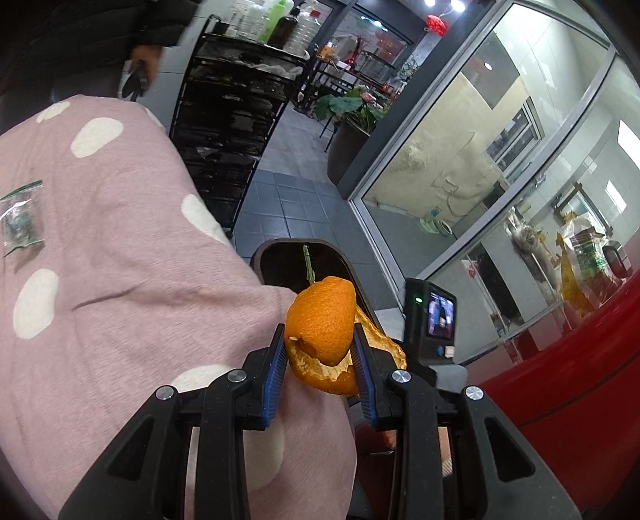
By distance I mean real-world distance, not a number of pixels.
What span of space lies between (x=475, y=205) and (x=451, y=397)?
284.8 centimetres

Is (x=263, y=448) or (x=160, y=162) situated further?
(x=160, y=162)

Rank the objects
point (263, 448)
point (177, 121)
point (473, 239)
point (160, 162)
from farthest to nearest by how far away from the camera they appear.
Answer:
point (473, 239) → point (177, 121) → point (160, 162) → point (263, 448)

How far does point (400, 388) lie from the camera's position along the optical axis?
0.070m

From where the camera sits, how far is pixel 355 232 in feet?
5.138

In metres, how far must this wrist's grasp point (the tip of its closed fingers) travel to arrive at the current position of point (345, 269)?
0.373

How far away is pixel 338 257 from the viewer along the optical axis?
1.654 ft

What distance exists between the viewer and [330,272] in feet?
1.716

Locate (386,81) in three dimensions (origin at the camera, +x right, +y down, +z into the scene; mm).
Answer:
(1200, -3456, 3413)

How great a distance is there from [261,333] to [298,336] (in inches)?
1.53

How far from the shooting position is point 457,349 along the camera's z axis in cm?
107.8

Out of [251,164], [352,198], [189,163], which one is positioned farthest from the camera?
[352,198]

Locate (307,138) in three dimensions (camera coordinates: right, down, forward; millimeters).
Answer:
(-154, -1510, 2546)

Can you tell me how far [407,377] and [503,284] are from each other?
1.148 metres

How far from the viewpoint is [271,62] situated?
49.5 centimetres

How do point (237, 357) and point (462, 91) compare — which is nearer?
point (237, 357)

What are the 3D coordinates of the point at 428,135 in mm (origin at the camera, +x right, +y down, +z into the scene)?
(721, -900, 1350)

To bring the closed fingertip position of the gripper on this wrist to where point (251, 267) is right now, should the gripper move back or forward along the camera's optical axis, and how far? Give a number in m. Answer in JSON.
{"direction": "forward", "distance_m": 0.257}

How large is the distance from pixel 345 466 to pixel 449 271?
4.005 feet

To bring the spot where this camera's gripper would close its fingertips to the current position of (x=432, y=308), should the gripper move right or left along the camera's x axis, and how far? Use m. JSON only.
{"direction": "right", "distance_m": 0.111}

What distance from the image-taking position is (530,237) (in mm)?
760

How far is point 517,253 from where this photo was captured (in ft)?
2.696

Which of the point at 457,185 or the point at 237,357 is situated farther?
the point at 457,185

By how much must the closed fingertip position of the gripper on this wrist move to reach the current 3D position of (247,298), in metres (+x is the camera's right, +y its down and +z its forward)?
(-0.044, -0.018, 0.012)

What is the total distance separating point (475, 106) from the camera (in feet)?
3.884

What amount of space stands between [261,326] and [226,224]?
0.986m

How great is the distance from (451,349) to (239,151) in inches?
32.47
